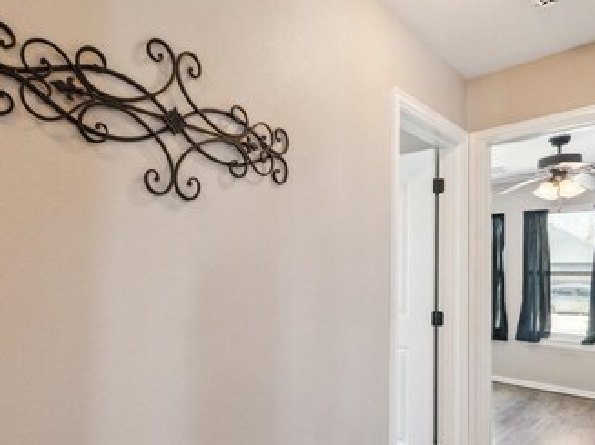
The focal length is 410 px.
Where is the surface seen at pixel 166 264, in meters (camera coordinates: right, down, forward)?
(-0.36, 0.11, 1.03)

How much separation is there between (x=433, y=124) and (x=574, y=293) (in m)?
4.15

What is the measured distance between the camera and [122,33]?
3.33 feet

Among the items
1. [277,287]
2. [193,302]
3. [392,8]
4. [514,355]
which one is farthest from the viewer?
[514,355]

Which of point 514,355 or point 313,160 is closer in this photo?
point 313,160

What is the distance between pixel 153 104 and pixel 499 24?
192cm

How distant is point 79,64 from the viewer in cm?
90

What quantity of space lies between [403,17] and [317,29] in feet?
2.30

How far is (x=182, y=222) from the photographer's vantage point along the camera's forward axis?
1089 mm

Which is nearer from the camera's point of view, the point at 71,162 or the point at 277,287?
the point at 71,162

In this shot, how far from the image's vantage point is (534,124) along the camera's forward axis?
2592 millimetres

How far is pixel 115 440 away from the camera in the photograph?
2.80 feet

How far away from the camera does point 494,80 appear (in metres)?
2.80

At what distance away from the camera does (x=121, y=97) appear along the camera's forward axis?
0.98m

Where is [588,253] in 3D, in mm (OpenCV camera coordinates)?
(3248, 443, 5399)

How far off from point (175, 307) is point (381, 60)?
5.02ft

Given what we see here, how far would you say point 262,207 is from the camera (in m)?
1.35

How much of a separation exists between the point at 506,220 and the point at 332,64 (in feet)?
15.7

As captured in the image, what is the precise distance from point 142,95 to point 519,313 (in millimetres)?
5736

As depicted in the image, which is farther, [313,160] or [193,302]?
[313,160]

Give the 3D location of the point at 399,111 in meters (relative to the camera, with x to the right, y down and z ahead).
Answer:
(0.44, -0.49, 2.14)

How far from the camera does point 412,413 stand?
2.64 m

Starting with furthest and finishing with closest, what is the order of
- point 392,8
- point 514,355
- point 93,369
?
point 514,355, point 392,8, point 93,369
